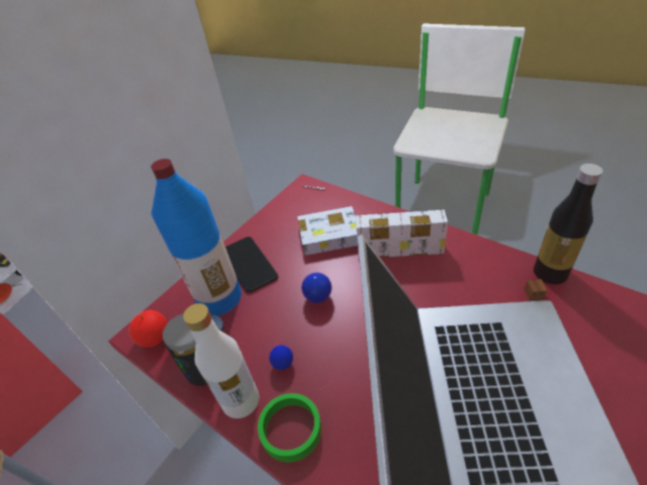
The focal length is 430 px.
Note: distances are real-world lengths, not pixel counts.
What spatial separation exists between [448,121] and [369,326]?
5.717 feet

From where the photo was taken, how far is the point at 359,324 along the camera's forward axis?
2.515 feet

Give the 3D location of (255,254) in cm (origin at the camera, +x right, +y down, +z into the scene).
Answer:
(-14.3, 2.4, 90.9)

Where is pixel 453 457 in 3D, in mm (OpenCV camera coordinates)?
(176, 290, 585)

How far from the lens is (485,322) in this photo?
72.9cm

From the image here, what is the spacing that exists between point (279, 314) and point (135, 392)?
719 mm

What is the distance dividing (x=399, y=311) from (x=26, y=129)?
0.740m

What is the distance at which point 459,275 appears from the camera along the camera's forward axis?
823 millimetres

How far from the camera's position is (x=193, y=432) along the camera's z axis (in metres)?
1.570

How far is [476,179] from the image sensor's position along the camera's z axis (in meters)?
2.443

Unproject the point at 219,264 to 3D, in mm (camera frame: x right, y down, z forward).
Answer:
(-178, 37, 746)

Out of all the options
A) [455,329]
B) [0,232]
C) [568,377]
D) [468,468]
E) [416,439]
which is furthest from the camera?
[0,232]

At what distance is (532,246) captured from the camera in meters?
2.044

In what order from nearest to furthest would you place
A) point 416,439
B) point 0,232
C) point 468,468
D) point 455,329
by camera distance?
point 416,439
point 468,468
point 455,329
point 0,232

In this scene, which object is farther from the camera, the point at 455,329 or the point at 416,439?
the point at 455,329

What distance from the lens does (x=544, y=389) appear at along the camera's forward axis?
638 mm

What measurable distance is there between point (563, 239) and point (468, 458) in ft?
1.243

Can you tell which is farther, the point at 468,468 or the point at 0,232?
the point at 0,232

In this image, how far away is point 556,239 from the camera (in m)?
0.722

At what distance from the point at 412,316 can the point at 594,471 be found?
306mm

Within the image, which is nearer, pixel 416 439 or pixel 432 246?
pixel 416 439

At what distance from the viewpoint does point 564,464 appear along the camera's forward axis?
1.855 ft

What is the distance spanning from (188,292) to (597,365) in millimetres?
725
